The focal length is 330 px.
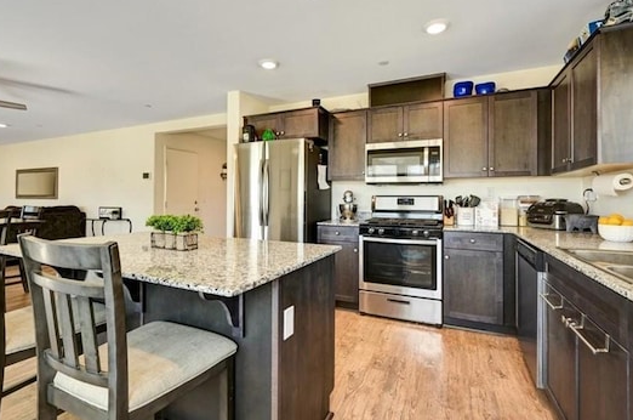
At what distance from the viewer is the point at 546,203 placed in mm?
3045

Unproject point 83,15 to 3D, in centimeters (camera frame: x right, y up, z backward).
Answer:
(-164, 136, -213)

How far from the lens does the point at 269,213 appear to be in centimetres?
362

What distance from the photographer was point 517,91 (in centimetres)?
315

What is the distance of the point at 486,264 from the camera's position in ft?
9.95

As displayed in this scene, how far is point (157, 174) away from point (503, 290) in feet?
17.1

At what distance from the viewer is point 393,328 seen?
319cm

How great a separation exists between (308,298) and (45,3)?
2502 mm

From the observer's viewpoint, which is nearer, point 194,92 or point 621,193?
point 621,193

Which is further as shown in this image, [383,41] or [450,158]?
[450,158]

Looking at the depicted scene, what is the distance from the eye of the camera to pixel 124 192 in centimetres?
581

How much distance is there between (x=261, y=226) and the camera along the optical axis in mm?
3651

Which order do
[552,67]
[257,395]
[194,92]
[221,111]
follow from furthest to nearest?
[221,111], [194,92], [552,67], [257,395]

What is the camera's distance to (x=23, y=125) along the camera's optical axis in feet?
17.6

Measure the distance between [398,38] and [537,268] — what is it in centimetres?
193

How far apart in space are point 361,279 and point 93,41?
323 centimetres

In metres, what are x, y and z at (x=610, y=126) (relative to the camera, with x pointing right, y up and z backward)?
(1.69, 0.49, -2.00)

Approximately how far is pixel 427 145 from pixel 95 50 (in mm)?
3235

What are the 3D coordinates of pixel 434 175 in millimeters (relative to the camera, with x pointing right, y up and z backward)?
(1195, 361, -3447)

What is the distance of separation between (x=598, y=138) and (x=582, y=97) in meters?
0.40

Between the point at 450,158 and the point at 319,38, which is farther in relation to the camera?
the point at 450,158

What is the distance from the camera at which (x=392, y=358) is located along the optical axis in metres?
2.60

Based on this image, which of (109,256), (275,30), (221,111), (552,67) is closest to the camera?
(109,256)
